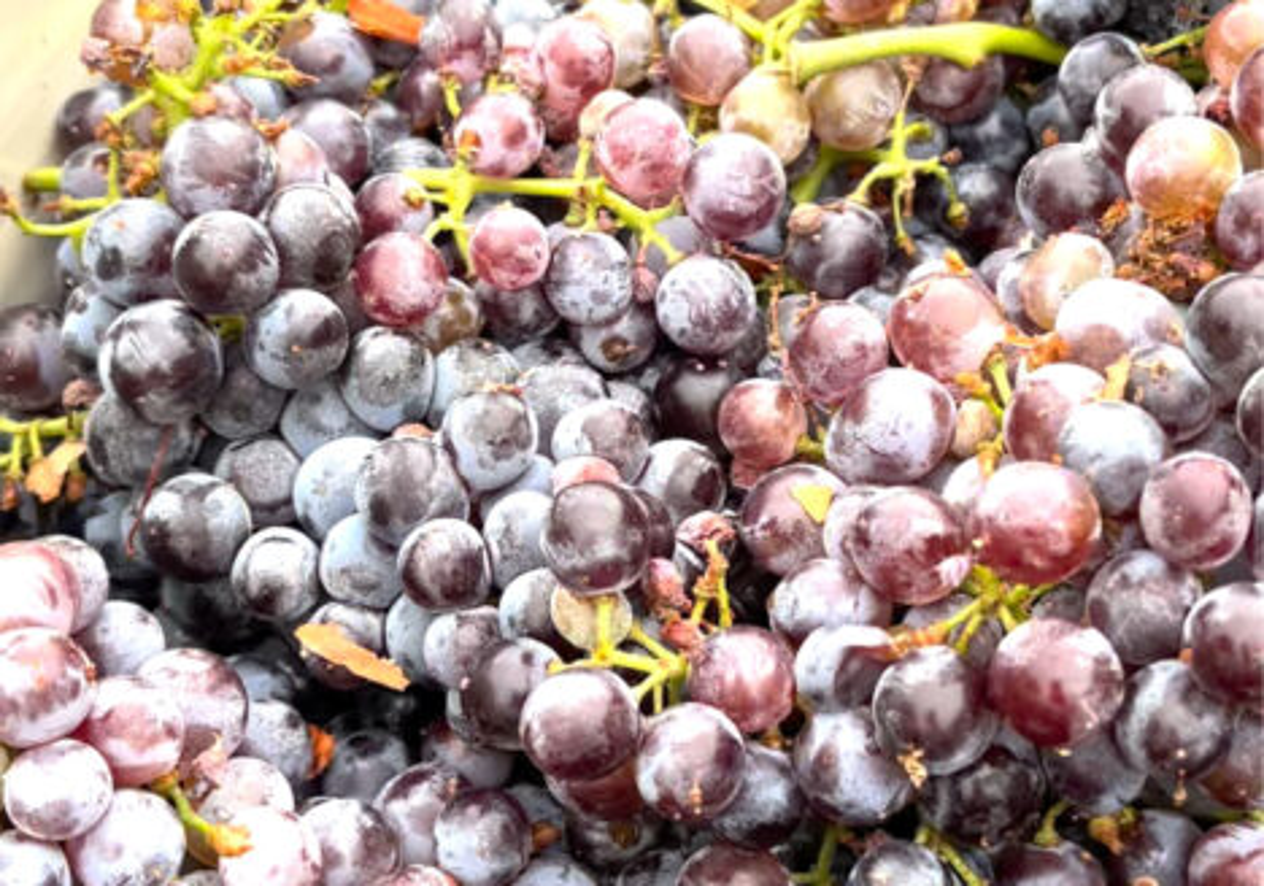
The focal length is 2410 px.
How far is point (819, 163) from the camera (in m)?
0.380
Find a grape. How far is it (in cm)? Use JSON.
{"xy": [933, 711], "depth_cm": 29.7}
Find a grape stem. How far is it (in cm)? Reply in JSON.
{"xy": [576, 190], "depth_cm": 36.0}
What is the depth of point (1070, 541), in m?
0.296
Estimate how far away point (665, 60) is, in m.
0.380
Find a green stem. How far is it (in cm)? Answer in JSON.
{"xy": [922, 41], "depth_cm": 36.7}
